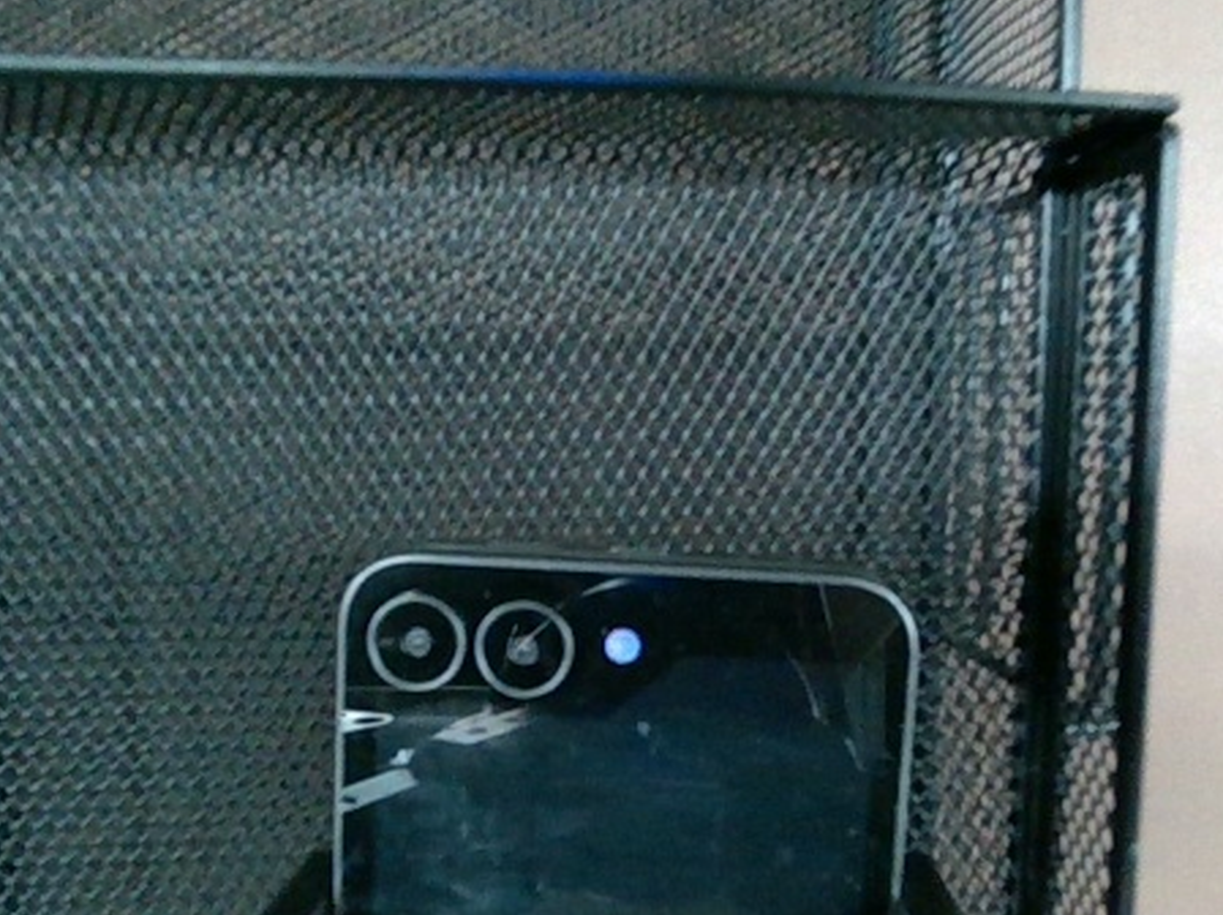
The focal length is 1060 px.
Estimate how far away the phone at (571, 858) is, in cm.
13.5
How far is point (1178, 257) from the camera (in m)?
0.291
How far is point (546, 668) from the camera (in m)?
0.132
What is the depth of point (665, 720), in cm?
13.3
